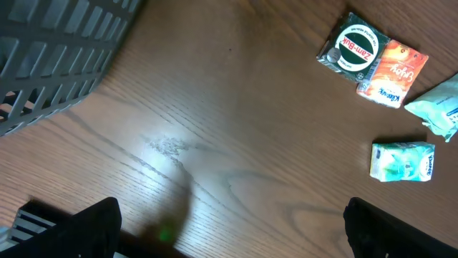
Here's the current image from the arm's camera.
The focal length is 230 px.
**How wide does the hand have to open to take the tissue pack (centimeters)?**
5.3

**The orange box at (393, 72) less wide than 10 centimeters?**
Yes.

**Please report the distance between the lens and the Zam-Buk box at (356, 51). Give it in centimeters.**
28.9

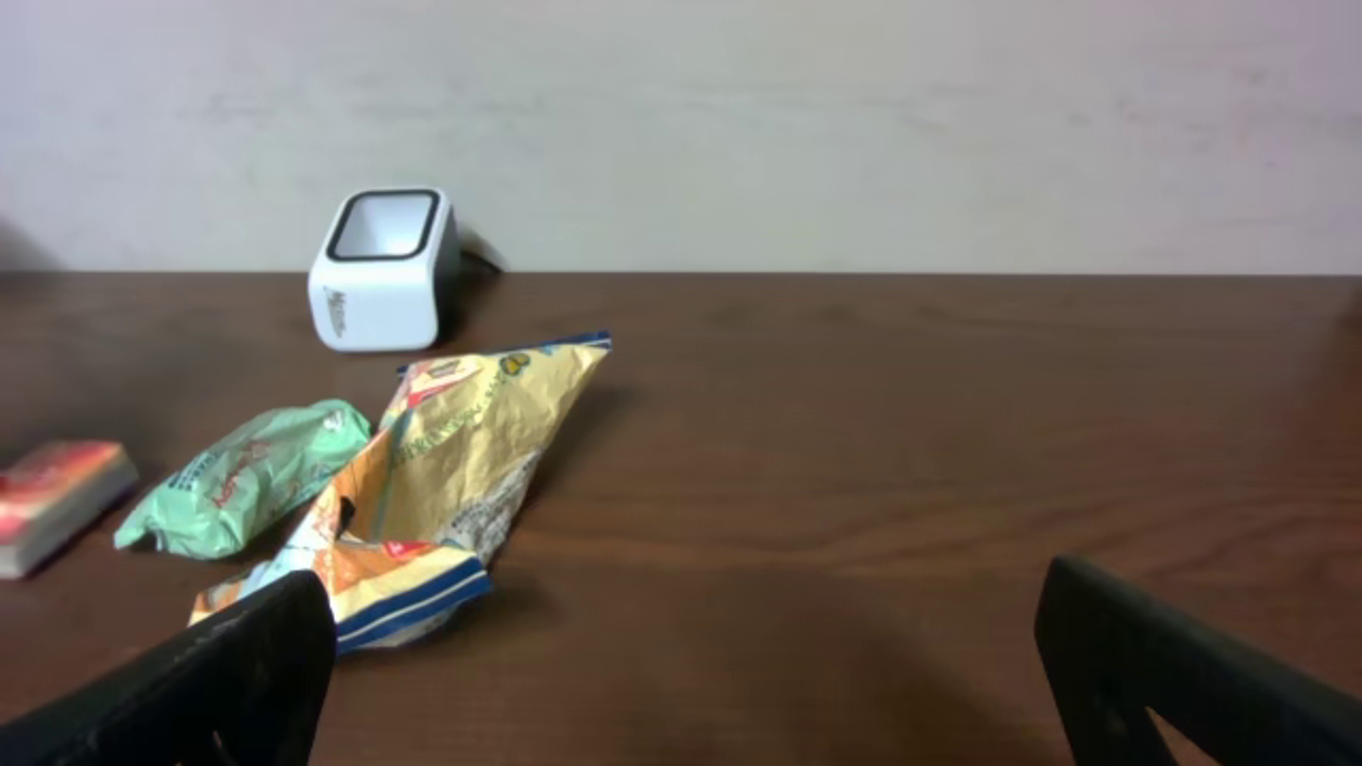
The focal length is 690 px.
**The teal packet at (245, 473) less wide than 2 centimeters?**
No.

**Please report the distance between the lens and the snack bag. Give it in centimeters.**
33.6

